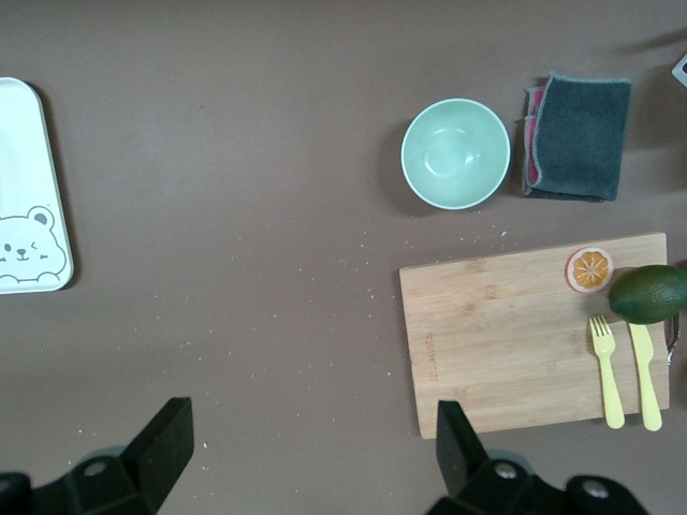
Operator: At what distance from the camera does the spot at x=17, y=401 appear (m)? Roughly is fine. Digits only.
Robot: 0.59
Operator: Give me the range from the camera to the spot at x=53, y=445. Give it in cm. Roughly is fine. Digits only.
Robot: 60
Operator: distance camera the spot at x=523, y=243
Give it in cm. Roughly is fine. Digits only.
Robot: 52
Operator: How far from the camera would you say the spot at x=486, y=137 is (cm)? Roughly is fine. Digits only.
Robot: 47
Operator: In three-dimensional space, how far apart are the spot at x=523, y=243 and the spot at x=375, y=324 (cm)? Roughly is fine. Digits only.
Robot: 22
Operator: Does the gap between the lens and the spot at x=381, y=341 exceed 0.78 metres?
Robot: No.
